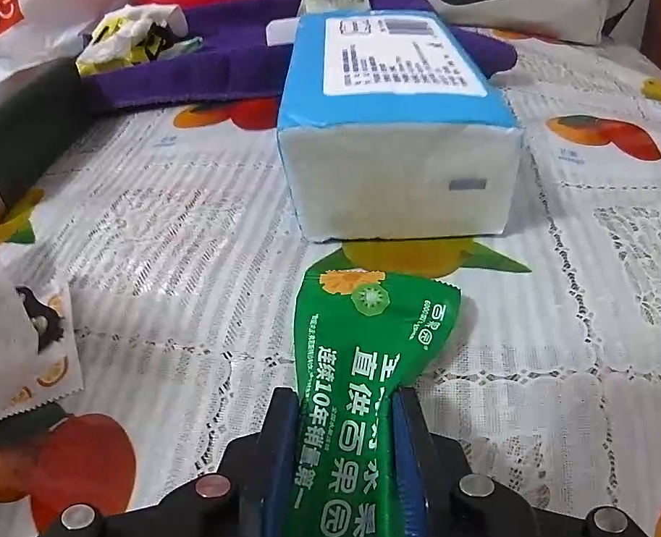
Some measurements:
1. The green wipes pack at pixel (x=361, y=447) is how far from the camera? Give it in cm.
11.0 cm.
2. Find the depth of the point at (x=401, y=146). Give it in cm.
Estimated at 15.1 cm.
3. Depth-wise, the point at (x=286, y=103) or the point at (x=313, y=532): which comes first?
The closer one is the point at (x=313, y=532).
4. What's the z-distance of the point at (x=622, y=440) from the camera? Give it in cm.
11.2 cm or so.
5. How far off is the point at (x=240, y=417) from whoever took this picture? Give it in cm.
Looks like 13.2 cm.
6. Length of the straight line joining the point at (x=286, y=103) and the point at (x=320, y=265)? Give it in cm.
roughly 6.5 cm
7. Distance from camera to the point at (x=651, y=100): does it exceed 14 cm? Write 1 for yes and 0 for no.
1
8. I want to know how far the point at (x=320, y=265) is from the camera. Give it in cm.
Close to 17.6 cm.
